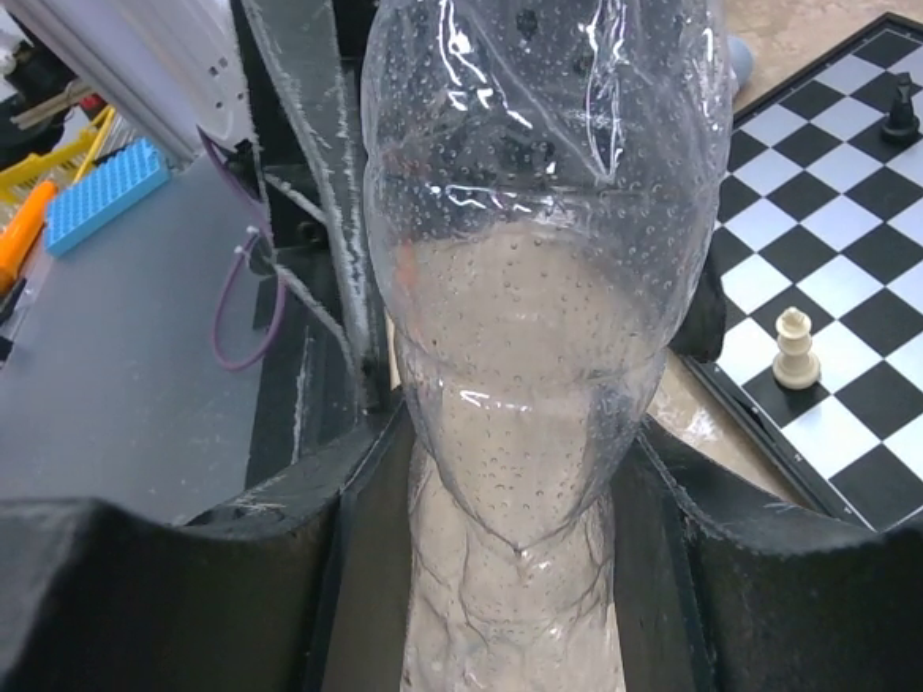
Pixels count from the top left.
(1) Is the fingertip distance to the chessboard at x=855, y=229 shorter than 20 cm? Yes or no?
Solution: no
